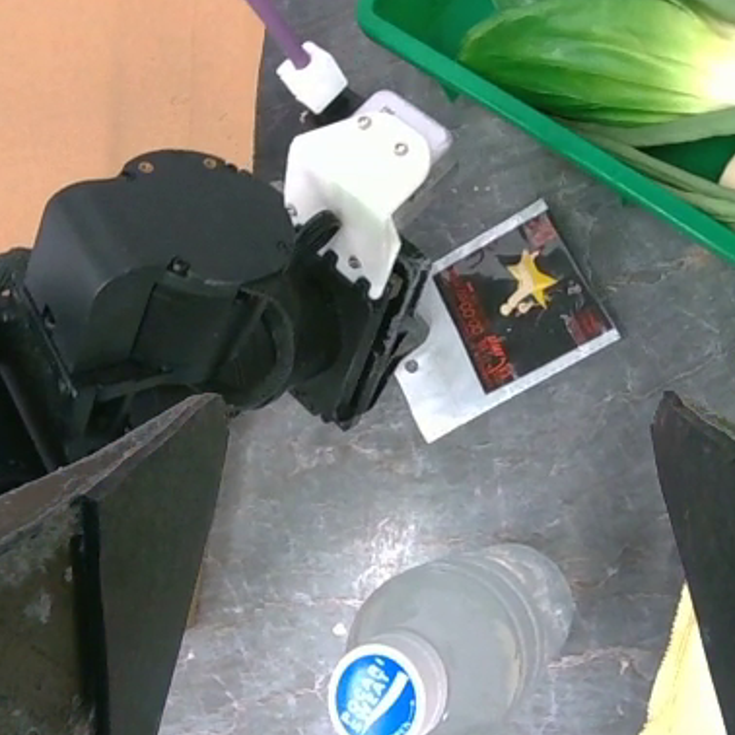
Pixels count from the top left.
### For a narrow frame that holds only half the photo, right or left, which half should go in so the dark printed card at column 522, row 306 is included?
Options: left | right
right

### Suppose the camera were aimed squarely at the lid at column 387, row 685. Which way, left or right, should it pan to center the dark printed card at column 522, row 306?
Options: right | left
right

